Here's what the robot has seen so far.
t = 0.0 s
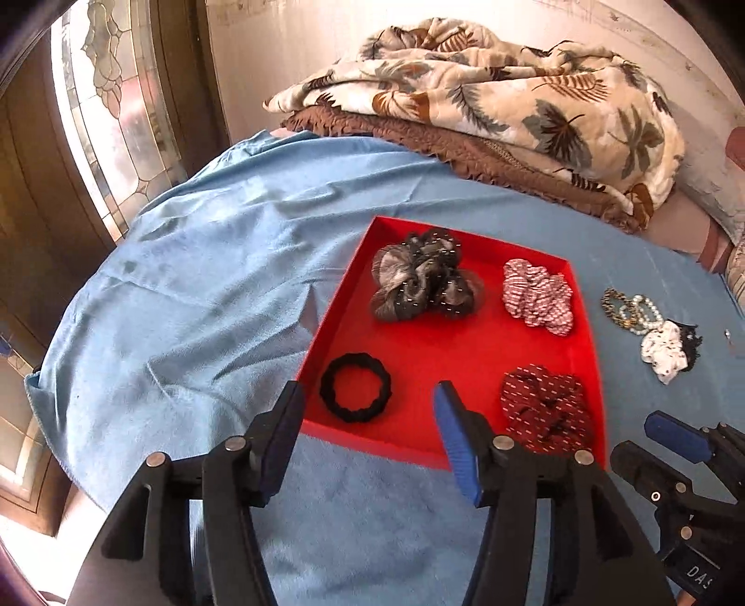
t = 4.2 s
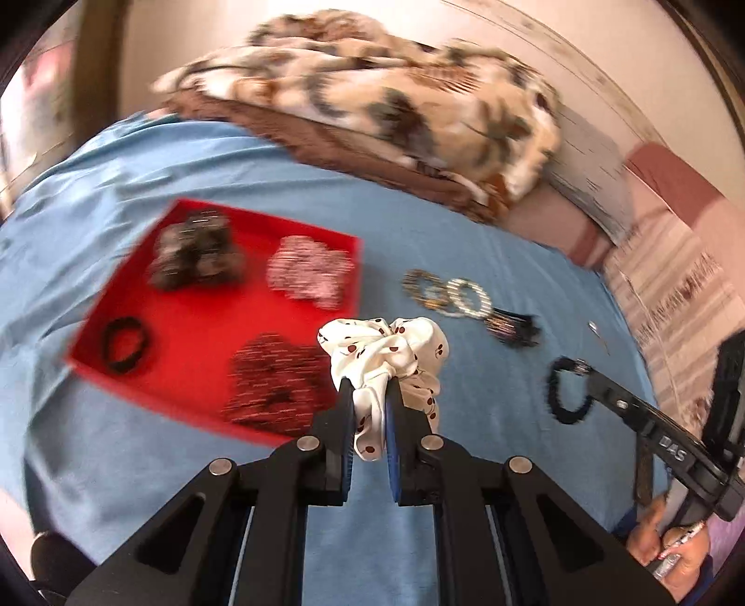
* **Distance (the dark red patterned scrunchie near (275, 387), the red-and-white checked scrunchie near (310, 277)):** 117 mm.
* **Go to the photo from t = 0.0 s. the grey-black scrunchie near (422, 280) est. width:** 84 mm.
